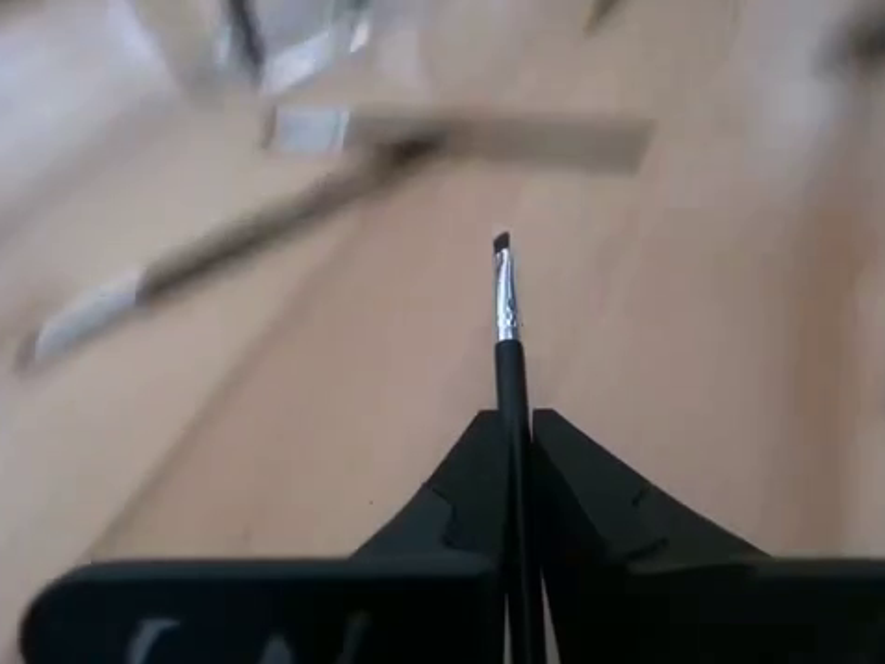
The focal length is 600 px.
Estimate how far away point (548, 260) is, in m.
0.169
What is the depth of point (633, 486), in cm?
7.5
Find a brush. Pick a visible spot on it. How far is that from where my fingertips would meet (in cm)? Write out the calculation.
Where the fingertips would meet: pixel (522, 444), depth ≈ 11.0 cm
Brush: pixel (151, 284), depth ≈ 18.2 cm
Forward = object depth - fingertip depth = 18.2 - 11.0 = 7.2 cm
Right of the fingertips ≈ -10.6 cm
Down from the fingertips ≈ -3.6 cm
Straight-line distance = sqrt(forward^2 + right^2 + down^2) = sqrt(7.2^2 + (-10.6)^2 + (-3.6)^2) = 13.3 cm
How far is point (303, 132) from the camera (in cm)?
23.1
